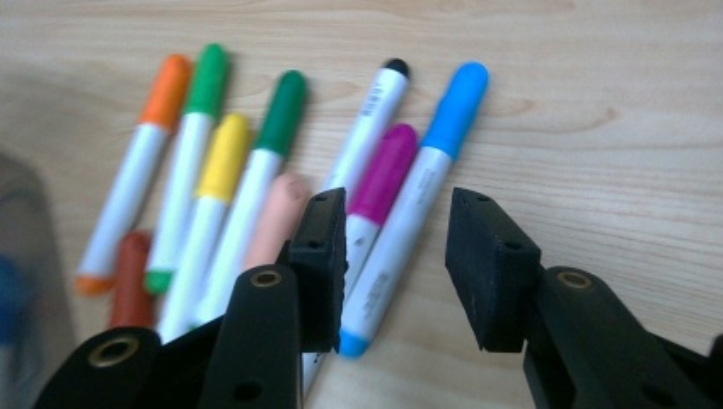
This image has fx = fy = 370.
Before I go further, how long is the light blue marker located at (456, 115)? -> Around 13.5cm, longest side.
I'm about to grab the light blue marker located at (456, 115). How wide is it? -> The light blue marker located at (456, 115): about 1.4cm.
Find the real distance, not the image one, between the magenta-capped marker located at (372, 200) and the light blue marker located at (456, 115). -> It's about 5.1cm.
